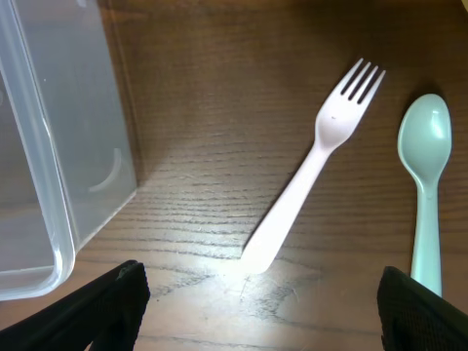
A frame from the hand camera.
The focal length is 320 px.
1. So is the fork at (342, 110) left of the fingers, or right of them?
Right.
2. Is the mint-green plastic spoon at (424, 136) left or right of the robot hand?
Right.
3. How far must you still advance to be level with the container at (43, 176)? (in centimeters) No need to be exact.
About 3 cm.
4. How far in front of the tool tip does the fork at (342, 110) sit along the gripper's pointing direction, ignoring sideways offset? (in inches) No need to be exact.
About 5 in.
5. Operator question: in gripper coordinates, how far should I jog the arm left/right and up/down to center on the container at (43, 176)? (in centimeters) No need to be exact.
Left by 8 cm and up by 2 cm.
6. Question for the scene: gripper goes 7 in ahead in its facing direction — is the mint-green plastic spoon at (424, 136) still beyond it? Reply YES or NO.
NO.
